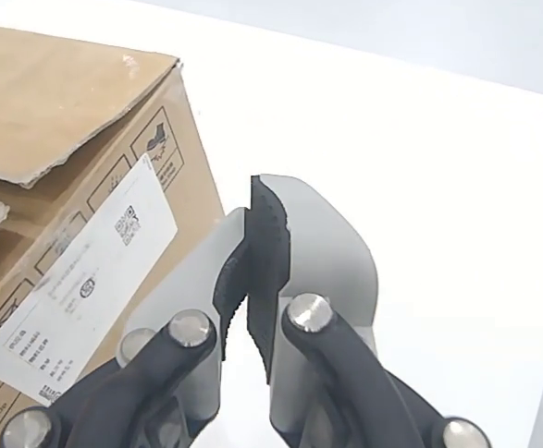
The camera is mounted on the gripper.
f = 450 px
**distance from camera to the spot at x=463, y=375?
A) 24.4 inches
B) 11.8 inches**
B

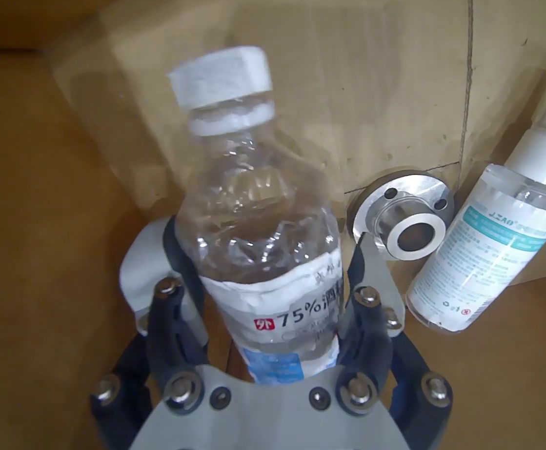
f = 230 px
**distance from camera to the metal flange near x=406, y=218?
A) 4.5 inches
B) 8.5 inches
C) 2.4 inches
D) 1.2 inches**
A

